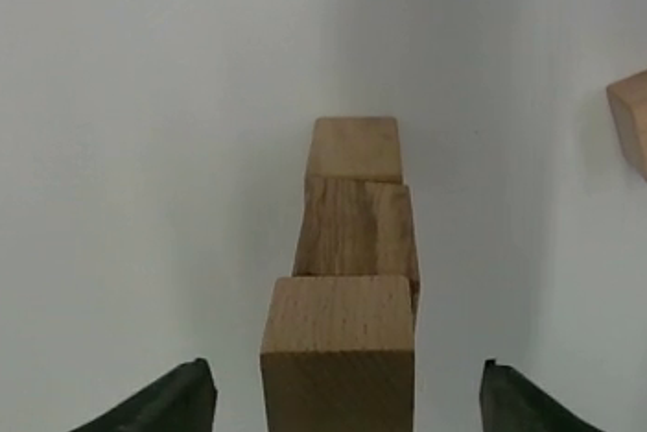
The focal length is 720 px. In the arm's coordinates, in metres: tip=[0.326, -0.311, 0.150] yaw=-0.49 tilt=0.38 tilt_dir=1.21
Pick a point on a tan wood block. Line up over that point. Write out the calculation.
Tan wood block: pixel (340, 336)
Where the gripper would land: (344, 380)
Error right in the image ≈ -0.001 m
Error up in the image ≈ 0.012 m
Image right, in the arm's axes = (cos(yaw), sin(yaw)) = (cos(-0.49), sin(-0.49)) = (0.882, -0.471)
Image up, in the arm's axes = (-sin(yaw), cos(yaw)) = (0.471, 0.882)
Move = error right * image right + error up * image up = -0.001 * (0.882, -0.471) + 0.012 * (0.471, 0.882) = (0.005, 0.011) m
Goal = tip + move = (0.326, -0.311) + (0.005, 0.011) = (0.331, -0.300) m
Length of the move = sqrt(0.005^2 + 0.011^2) = 0.012 m
Lined up already (within 0.02 m)? 0.012 < 0.02, so yes
